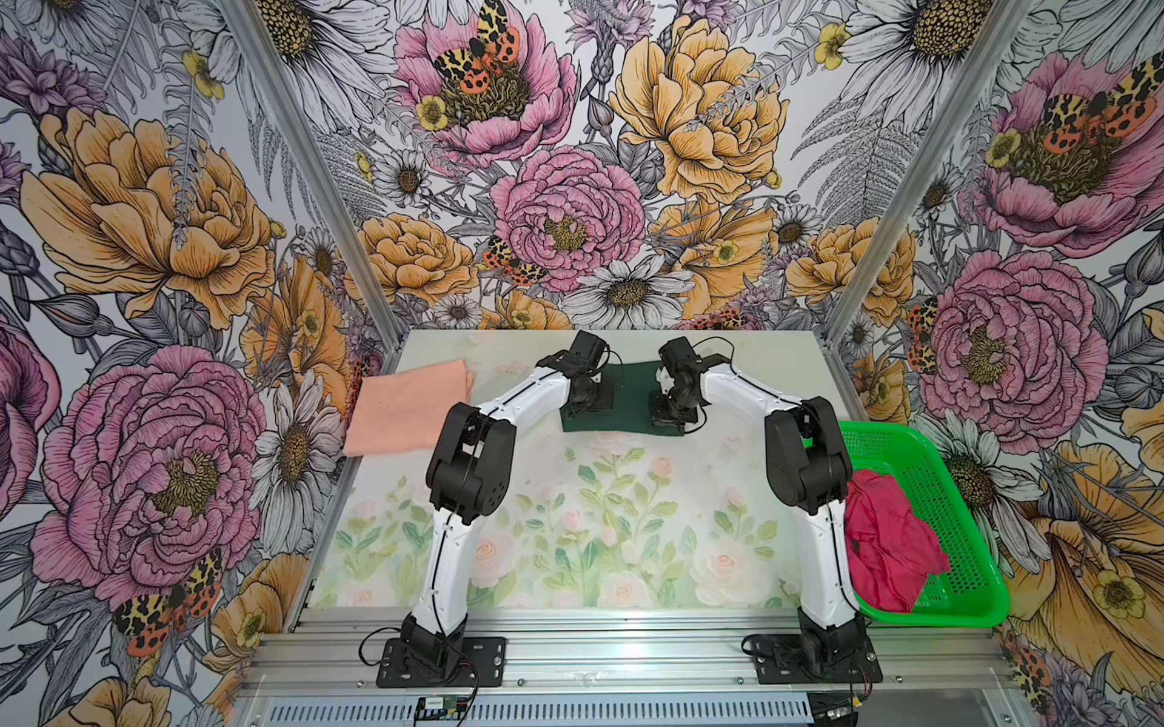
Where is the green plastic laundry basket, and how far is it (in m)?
(973, 592), 0.784 m
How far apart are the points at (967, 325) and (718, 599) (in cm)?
66.8
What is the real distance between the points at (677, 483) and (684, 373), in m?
0.283
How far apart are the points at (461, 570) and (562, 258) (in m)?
0.727
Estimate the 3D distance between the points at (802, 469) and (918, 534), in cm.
46.0
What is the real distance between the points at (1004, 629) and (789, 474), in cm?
54.9
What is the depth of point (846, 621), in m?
0.654
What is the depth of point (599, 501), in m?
0.940
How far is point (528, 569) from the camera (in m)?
0.854
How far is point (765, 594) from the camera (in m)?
0.836
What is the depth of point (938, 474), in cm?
88.4
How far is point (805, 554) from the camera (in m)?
0.624
